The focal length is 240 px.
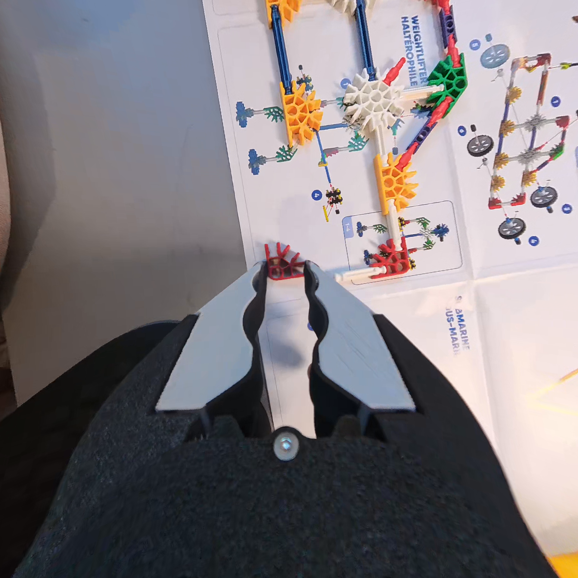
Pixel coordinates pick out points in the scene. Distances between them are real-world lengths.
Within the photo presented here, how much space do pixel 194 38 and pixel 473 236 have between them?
0.719 ft

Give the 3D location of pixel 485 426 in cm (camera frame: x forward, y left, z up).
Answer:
(16.0, -12.9, -9.1)

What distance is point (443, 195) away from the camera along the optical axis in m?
0.160

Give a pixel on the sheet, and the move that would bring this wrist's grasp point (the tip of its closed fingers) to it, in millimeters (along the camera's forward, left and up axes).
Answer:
(415,319), offset (7, -83, -35)

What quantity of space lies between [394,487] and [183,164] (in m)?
0.181

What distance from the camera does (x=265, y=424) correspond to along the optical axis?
5.87 inches

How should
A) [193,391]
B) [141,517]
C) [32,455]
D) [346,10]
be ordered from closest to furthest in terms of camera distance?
[141,517], [193,391], [32,455], [346,10]

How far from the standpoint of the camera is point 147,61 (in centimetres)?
15.2

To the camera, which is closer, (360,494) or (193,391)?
(360,494)

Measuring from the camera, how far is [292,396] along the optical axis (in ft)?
0.516

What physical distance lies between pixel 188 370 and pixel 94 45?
8.36 inches

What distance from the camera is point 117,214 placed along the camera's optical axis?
15.3cm

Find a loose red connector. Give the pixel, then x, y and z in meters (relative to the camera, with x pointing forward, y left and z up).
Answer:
(283, 265), at (0.155, 0.004, 0.015)

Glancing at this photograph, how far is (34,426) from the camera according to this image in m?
0.133

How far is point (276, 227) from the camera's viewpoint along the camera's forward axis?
0.514 feet

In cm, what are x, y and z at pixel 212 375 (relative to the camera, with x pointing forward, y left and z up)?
(7.1, 2.2, -2.5)

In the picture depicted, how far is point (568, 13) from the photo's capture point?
16.0 cm

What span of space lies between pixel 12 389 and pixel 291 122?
0.805ft

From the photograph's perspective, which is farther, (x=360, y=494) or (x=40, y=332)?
(x=40, y=332)
